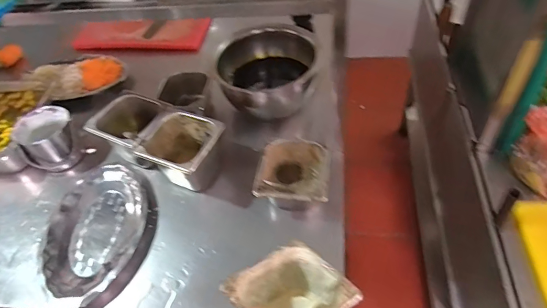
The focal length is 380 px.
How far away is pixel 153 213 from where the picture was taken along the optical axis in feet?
3.090

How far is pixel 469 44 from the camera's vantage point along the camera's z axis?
1068 millimetres

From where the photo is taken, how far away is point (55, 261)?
0.881m

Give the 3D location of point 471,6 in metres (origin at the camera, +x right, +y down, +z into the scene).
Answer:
(0.545, -0.406, 1.054)

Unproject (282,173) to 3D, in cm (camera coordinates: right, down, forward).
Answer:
(2.3, 5.2, 103.2)

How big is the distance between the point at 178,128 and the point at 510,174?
83.6cm

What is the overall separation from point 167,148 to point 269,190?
327 millimetres

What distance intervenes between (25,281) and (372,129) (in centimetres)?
177.8

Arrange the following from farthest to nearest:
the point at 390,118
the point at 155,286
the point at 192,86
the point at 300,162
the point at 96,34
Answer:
1. the point at 390,118
2. the point at 96,34
3. the point at 192,86
4. the point at 300,162
5. the point at 155,286

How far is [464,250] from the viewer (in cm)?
98.2

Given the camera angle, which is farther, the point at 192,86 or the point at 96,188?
the point at 192,86

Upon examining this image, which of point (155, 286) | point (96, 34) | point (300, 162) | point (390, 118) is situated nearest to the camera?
point (155, 286)

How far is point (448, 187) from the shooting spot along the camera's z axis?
1.110 meters

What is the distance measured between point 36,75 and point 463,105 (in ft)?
4.533

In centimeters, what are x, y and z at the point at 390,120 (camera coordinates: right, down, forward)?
(63.7, -18.4, 208.4)

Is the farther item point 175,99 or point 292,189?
point 175,99

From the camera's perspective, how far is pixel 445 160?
1.155 metres

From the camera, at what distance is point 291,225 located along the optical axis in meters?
0.965

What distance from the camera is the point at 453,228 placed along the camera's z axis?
3.460 ft

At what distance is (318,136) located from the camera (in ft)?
3.830

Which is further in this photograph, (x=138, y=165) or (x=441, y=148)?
(x=441, y=148)

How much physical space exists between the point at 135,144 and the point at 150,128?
0.064 meters

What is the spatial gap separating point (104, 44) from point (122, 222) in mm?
869
